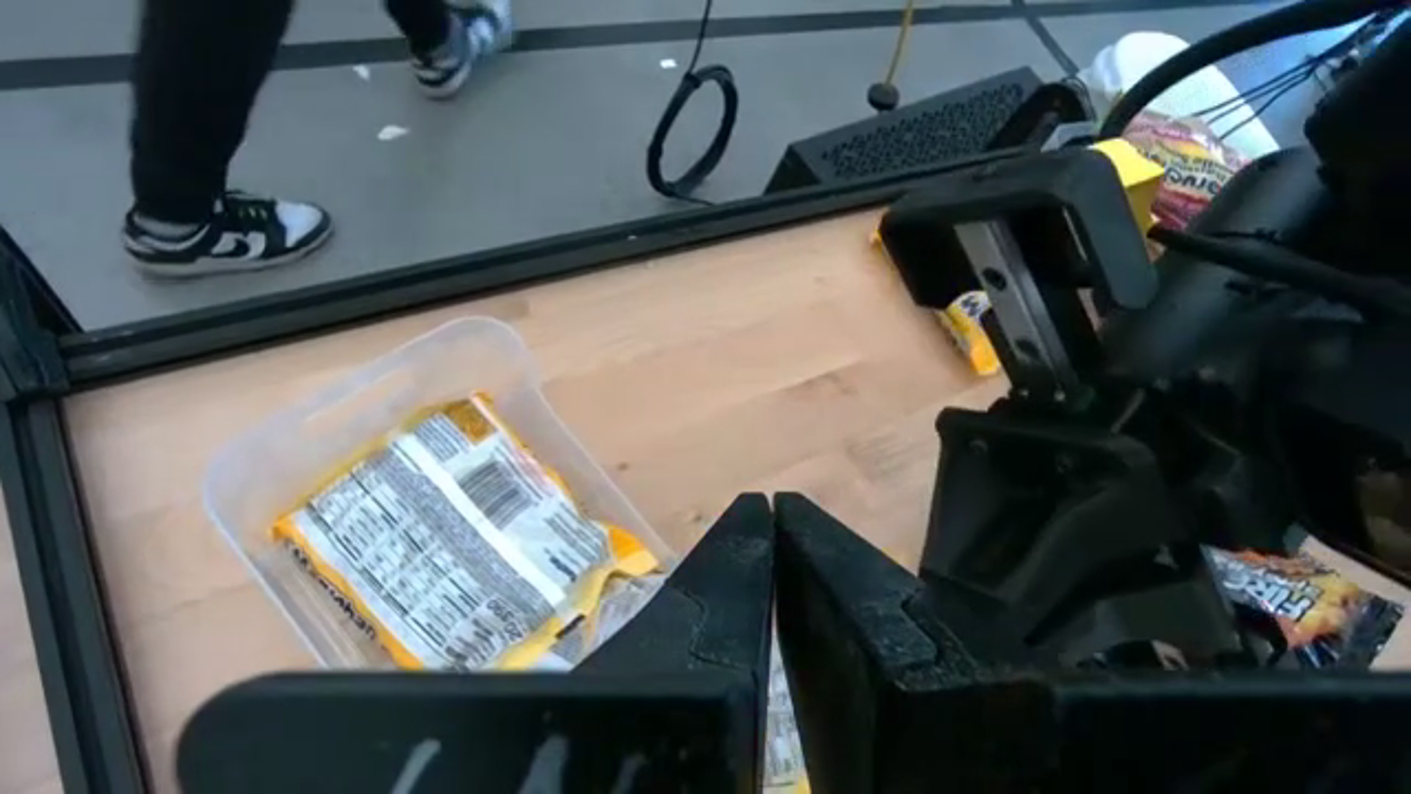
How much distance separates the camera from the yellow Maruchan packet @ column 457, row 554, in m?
I'd estimate 0.323 m.

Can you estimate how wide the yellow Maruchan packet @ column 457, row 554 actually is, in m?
It's about 0.108 m across.

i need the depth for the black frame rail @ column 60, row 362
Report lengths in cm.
The black frame rail @ column 60, row 362 sits about 31.3 cm away.

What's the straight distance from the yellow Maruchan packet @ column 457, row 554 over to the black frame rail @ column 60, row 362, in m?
approx 0.194 m

